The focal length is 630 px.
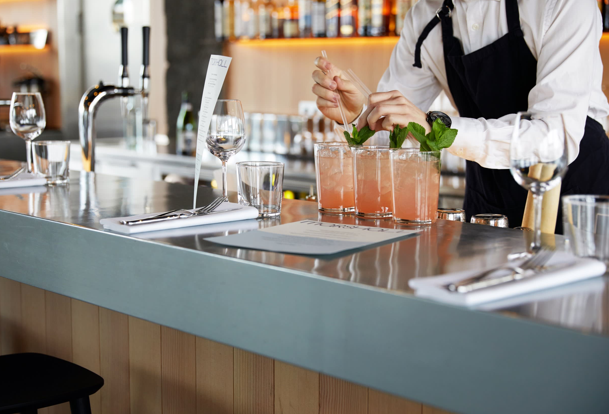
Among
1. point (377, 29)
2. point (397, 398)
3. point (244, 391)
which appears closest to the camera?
point (397, 398)

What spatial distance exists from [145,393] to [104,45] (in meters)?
4.17

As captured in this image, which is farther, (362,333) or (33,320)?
(33,320)

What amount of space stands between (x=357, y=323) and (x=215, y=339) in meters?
0.22

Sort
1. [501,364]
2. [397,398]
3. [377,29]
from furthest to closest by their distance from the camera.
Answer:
1. [377,29]
2. [397,398]
3. [501,364]

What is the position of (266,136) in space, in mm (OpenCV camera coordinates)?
(-233, -427, 3801)

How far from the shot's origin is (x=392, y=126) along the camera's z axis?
112cm

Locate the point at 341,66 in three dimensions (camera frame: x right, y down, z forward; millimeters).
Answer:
(213, -803, 3590)

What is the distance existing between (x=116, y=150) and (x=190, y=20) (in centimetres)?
100

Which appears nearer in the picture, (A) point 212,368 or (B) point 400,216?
(B) point 400,216

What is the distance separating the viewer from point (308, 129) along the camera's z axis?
11.7 feet

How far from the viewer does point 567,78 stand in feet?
4.61

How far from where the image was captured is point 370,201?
1.09 metres

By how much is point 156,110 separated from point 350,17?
182 cm

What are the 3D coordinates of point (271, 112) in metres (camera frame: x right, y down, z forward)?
(-0.21, -0.60, 3.96)

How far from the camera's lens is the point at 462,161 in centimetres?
288

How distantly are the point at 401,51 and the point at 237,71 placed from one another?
239 centimetres

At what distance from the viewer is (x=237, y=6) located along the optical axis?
3783mm

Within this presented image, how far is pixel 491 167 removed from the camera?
144 cm

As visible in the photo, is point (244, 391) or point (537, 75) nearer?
point (244, 391)

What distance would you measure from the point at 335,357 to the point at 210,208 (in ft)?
1.49

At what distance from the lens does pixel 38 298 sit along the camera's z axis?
1.63m

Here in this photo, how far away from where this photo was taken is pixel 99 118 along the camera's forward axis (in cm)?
512
